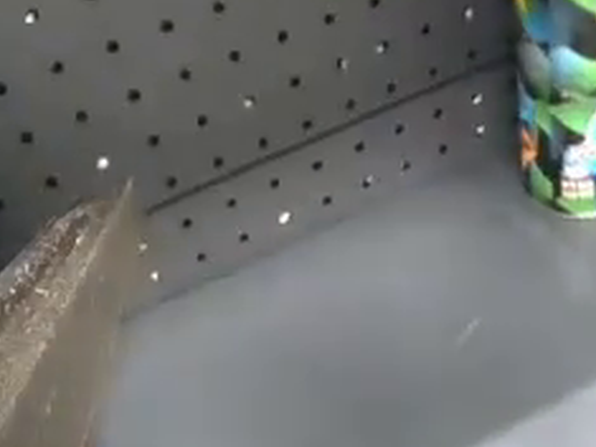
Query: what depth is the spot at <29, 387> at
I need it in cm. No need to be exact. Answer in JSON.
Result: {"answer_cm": 9}
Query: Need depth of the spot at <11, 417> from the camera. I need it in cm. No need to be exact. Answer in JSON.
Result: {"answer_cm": 8}
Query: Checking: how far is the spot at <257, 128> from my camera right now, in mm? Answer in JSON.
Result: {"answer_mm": 421}
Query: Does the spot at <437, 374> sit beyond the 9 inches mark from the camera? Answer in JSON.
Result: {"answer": true}
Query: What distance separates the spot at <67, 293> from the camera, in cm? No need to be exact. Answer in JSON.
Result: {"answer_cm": 10}
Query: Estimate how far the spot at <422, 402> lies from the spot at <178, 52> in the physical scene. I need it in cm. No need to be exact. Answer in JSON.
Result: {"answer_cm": 19}
